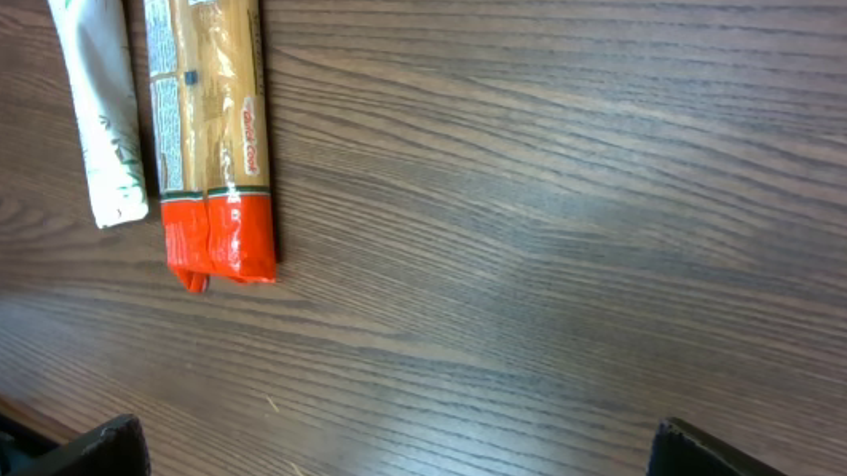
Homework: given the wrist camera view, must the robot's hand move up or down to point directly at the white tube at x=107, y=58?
Up.
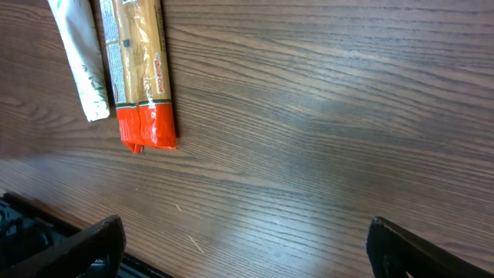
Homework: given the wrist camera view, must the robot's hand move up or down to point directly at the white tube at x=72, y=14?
Up.
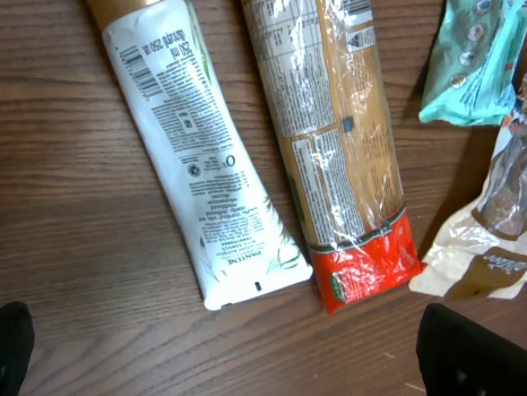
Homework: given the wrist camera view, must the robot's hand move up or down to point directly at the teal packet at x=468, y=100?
Up.
